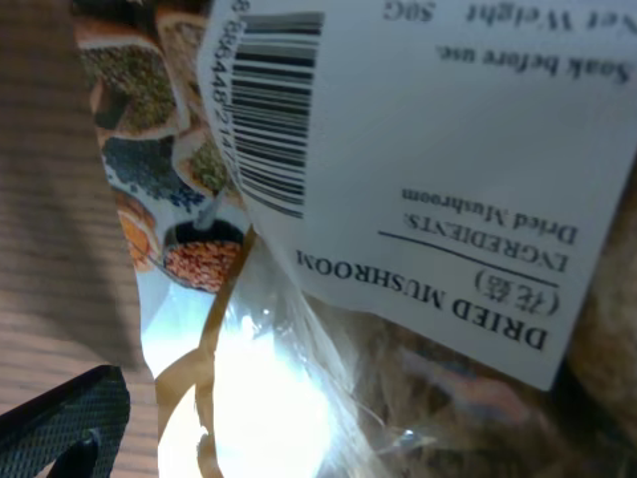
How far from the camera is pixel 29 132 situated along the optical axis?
0.270ft

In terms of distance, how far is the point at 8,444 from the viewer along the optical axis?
65mm

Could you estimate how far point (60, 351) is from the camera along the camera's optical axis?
0.345 ft

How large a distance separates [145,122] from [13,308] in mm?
60

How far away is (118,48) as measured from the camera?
0.072m

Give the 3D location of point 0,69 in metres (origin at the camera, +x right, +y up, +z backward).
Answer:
(-0.057, 0.030, -0.078)

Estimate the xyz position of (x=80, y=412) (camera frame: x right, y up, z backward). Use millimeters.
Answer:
(-45, -33, -82)

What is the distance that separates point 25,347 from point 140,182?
5.8 cm

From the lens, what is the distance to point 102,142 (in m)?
0.080

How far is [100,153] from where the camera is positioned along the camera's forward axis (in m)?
0.082

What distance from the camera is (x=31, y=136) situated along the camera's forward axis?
0.083 meters

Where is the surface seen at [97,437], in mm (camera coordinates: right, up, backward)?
(-45, -41, -89)

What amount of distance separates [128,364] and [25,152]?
0.053 m

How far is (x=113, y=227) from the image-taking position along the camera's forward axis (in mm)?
89

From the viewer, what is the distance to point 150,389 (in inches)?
4.25
